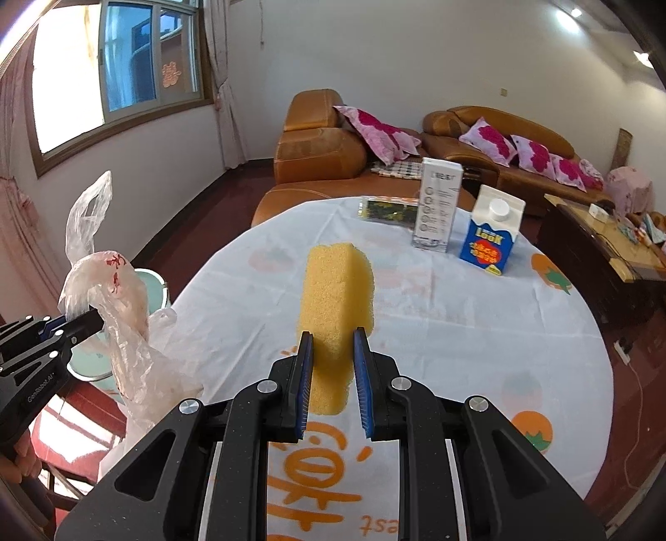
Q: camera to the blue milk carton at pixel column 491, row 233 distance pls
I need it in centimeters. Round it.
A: About 30 cm.
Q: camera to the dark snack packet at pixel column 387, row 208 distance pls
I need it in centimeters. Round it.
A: About 42 cm.
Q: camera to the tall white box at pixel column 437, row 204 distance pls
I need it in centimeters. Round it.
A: About 32 cm.
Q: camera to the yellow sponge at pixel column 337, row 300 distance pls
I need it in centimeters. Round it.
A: About 12 cm.
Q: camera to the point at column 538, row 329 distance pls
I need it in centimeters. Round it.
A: About 24 cm.
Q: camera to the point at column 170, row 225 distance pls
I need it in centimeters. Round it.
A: About 161 cm.
